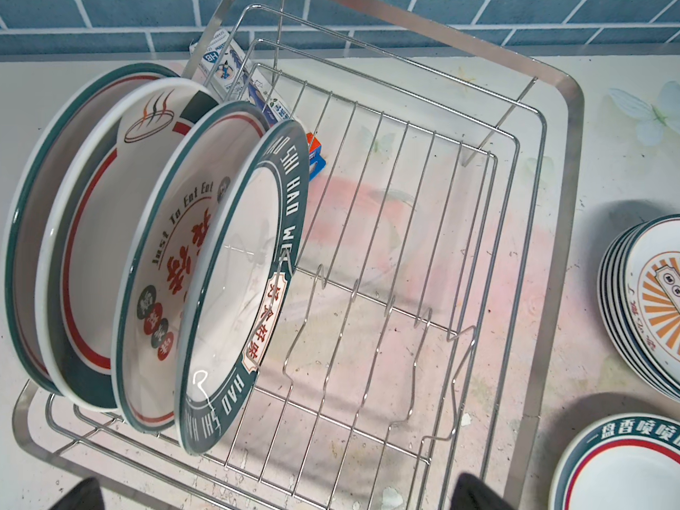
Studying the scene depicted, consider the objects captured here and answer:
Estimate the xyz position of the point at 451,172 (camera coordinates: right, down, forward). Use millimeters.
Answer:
(118, -84, 441)

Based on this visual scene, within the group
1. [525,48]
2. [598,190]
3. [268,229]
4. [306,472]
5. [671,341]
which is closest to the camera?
[268,229]

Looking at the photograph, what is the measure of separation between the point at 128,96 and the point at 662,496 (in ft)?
1.746

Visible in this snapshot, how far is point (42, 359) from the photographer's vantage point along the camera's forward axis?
0.135 meters

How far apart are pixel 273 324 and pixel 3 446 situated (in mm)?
252

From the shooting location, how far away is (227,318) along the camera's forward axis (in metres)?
0.244

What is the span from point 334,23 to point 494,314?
362mm

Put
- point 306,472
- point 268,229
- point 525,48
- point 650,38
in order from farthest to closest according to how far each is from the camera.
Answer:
point 650,38 > point 525,48 > point 306,472 > point 268,229

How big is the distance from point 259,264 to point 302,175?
69mm

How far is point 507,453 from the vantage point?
35.3 cm

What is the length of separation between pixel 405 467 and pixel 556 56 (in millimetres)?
510

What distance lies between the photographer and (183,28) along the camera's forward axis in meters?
0.412

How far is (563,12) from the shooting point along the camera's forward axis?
1.724 ft

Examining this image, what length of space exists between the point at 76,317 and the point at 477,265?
37.2cm

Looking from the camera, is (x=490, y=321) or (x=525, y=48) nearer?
(x=490, y=321)

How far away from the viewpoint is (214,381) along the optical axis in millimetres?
235

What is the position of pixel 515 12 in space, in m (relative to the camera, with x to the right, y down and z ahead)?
(0.203, -0.272, 0.508)

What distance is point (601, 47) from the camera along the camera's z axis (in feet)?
1.855

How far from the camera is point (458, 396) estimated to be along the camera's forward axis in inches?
14.08

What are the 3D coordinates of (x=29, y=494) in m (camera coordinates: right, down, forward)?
(-0.258, 0.186, 0.238)

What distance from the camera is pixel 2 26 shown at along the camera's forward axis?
0.353m

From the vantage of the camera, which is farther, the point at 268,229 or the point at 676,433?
the point at 676,433

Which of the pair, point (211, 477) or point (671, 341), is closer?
point (211, 477)
